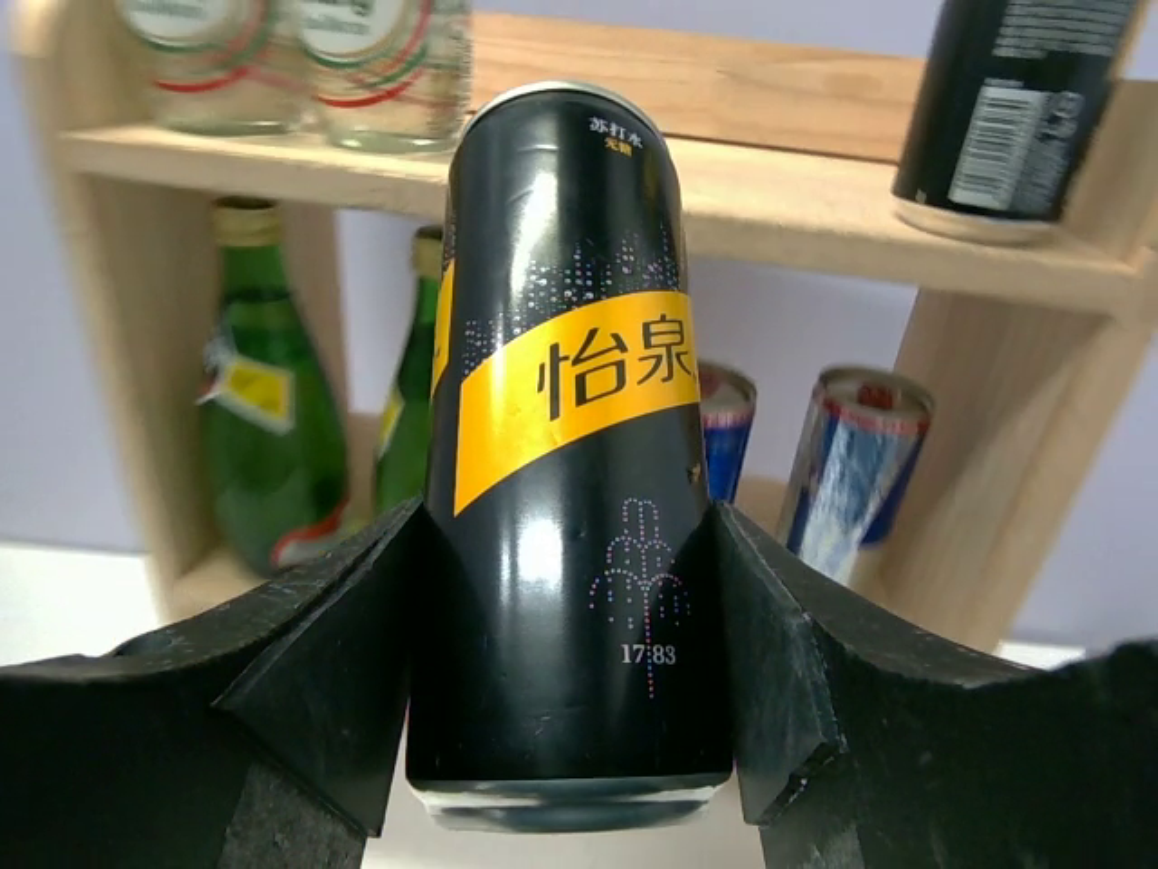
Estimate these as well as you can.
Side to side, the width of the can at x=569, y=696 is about 51 millimeters.
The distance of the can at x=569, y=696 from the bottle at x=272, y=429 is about 259 millimeters.
